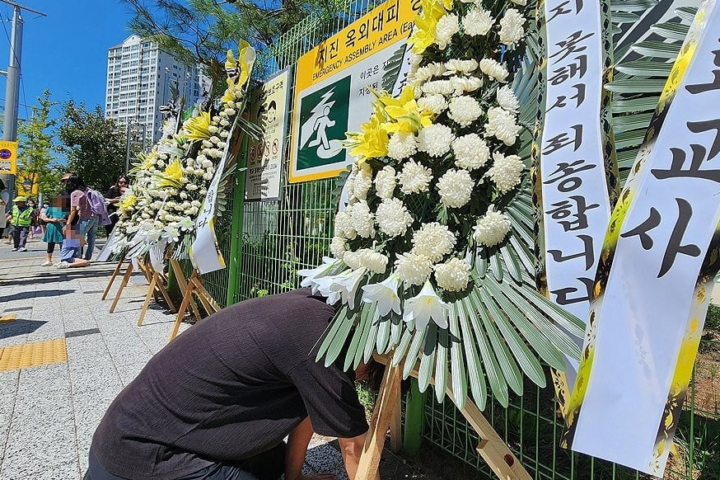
Estimate the real-world distance between the wooden easel leg near 365,478 and the tactile paving block near 34,355. (in centimeters) Number only.
Answer: 231.8
The tactile paving block near 34,355 or the wooden easel leg near 365,478: which one is nearer the camera?
Answer: wooden easel leg
how long the tactile paving block near 34,355 is? (in centimeters) Number only.
Answer: 32.1
Please report the distance between the lens and the person's black shirt. (in centimeters) Number only.
Answer: 118.3
